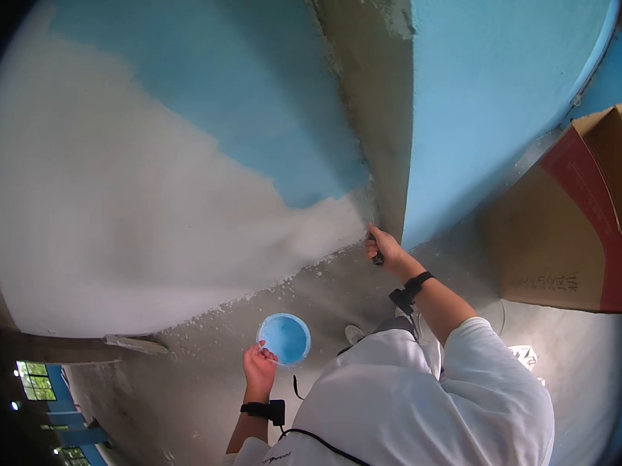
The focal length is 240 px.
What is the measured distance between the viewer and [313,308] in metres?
1.513

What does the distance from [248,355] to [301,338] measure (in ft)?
0.643

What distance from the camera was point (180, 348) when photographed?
1.803m

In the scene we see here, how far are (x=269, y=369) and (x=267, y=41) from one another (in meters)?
0.707

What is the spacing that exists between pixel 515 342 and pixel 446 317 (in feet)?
4.305

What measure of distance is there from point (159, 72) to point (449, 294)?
63.3 centimetres

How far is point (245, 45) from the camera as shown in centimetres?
24.7

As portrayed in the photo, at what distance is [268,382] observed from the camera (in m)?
0.521

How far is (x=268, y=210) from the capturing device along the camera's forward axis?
2.293 feet

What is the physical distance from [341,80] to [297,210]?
1.580 ft

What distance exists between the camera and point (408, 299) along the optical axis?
1.645ft

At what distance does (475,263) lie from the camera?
3.775ft

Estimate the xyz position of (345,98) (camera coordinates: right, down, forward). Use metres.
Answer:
(0.063, -0.260, 0.410)

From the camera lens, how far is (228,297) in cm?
162.2

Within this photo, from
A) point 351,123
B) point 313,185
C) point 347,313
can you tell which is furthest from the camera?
point 347,313

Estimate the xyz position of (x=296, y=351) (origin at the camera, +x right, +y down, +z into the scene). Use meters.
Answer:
(-0.052, 0.387, 0.719)

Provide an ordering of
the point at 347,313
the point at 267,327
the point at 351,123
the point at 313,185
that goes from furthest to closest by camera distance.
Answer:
the point at 347,313 → the point at 267,327 → the point at 313,185 → the point at 351,123

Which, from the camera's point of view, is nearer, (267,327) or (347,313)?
(267,327)

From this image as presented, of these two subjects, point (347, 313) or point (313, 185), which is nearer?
point (313, 185)

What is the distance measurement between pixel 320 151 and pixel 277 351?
2.145 ft

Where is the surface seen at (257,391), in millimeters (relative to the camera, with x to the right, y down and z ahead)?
(-136, 385, 478)

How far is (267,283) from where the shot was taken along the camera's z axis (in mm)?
1607
